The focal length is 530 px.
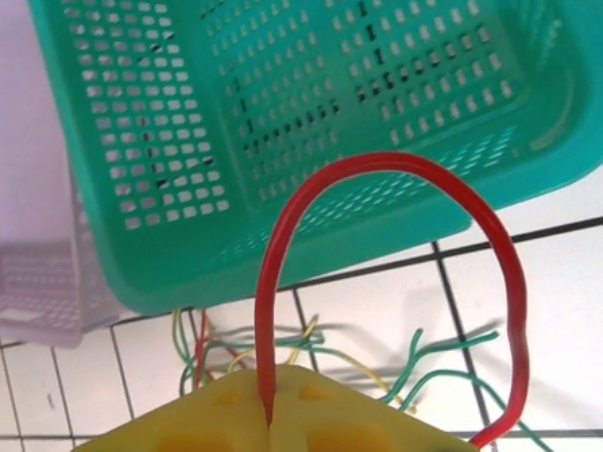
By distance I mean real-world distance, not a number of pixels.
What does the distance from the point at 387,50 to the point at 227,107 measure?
119mm

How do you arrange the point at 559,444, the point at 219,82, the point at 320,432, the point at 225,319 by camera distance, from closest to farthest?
the point at 320,432 → the point at 559,444 → the point at 219,82 → the point at 225,319

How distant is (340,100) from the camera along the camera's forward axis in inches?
12.60

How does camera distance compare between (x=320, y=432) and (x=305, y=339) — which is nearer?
(x=320, y=432)

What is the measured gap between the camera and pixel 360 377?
0.340 meters

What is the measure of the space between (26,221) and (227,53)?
0.966 feet

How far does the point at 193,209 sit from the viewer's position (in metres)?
0.337

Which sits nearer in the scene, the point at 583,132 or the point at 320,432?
the point at 320,432

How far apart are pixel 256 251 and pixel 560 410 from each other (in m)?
0.174

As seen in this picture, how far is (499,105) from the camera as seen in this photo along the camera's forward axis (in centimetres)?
27.5

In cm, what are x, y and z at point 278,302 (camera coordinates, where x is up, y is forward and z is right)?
(-5.2, 36.5, -1.6)

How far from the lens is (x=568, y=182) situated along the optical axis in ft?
0.573

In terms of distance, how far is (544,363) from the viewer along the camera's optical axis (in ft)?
0.933

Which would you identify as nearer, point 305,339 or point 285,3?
point 285,3

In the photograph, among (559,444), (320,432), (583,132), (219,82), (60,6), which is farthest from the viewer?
(219,82)

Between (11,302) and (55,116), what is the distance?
0.181 m

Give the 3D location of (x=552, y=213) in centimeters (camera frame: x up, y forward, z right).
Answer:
(0.6, 27.3, 12.4)

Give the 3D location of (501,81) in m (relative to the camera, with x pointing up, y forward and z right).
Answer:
(0.073, 0.273, 0.100)

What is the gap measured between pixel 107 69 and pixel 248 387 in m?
0.289

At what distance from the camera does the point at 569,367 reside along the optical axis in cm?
27.8

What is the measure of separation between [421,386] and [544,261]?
0.327 feet

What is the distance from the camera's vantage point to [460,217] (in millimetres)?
192

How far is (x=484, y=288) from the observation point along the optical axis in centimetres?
29.4
